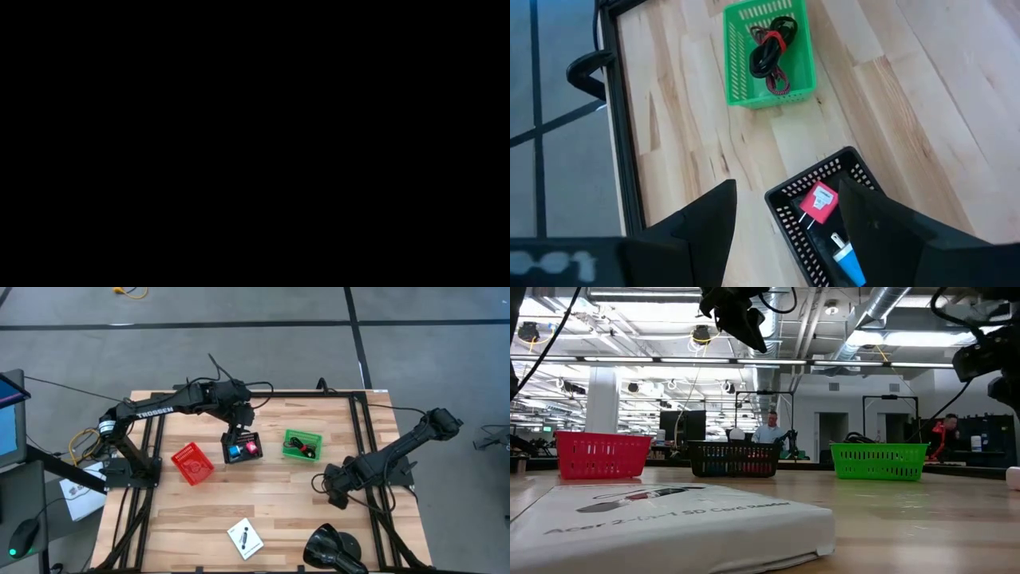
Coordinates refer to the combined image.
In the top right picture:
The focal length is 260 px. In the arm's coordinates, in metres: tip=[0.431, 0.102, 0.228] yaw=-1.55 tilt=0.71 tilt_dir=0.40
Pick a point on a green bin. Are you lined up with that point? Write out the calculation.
Green bin: at (736, 56)
Where the gripper would land if it went straight down: (830, 212)
Offset right in the image ≈ -0.114 m
Offset up in the image ≈ 0.219 m
Image right, in the arm's axes = (cos(yaw), sin(yaw)) = (cos(-1.55), sin(-1.55)) = (0.021, -1.000)
Image up, in the arm's axes = (-sin(yaw), cos(yaw)) = (1.000, 0.021)
Move = offset right × image right + offset up × image up = -0.114 × (0.021, -1.000) + 0.219 × (1.000, 0.021) = (0.217, 0.119) m
Target = tip + move = (0.431, 0.102) + (0.217, 0.119) = (0.648, 0.221) m
Length of the move = √(0.217² + 0.119²) = 0.247 m
Lined up (within 0.02 m)? 0.247 ≥ 0.02, so no
